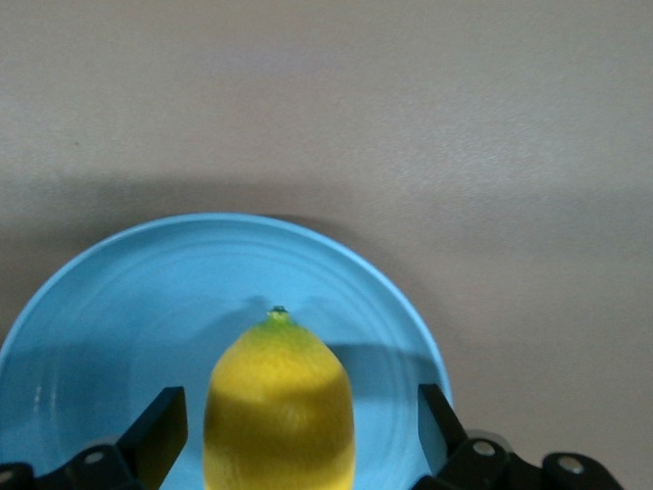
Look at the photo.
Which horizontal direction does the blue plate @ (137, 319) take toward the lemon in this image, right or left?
Right

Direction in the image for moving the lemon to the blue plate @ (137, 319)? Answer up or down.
Up

